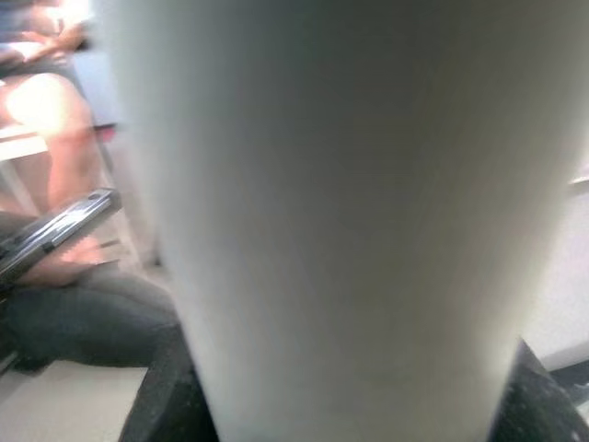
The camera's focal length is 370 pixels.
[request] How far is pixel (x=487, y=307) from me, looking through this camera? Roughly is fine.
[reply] The camera is separated from pixel (x=487, y=307) by 0.06 m.
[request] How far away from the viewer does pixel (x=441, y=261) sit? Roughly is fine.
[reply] Pixel (x=441, y=261) lies at roughly 0.05 m from the camera.
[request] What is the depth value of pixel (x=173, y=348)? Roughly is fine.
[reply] The camera sees pixel (x=173, y=348) at a depth of 0.07 m.
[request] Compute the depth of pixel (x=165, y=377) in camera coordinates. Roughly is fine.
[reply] Measured from the camera, pixel (x=165, y=377) is 0.06 m away.
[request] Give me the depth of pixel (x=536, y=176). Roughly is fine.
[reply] Along the camera's viewing axis, pixel (x=536, y=176) is 0.05 m out.
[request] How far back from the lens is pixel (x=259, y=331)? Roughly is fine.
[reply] The range from the camera to pixel (x=259, y=331) is 0.05 m.
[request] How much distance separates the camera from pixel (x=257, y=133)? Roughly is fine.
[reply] Pixel (x=257, y=133) is at a depth of 0.04 m.
